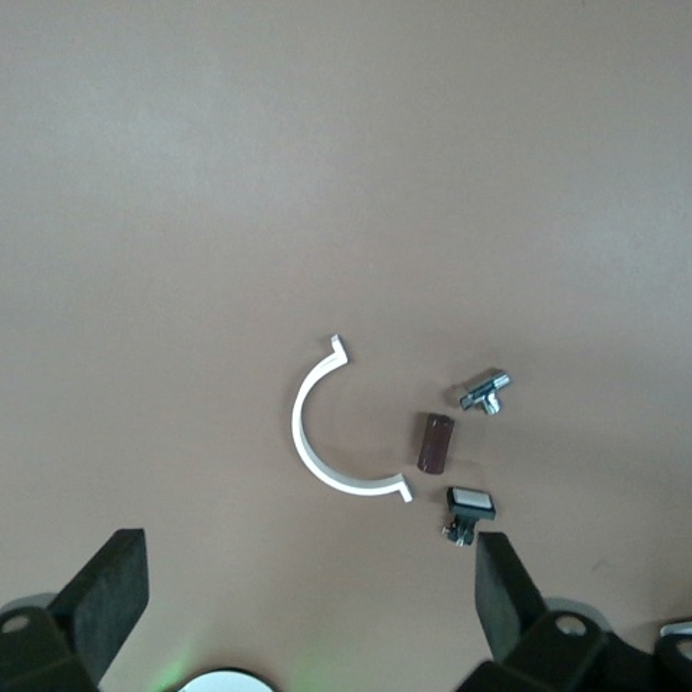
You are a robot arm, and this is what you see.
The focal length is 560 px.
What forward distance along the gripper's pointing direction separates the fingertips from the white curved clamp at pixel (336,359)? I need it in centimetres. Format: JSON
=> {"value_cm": 42.9}
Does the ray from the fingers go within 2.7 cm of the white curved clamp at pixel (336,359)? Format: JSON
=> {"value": true}
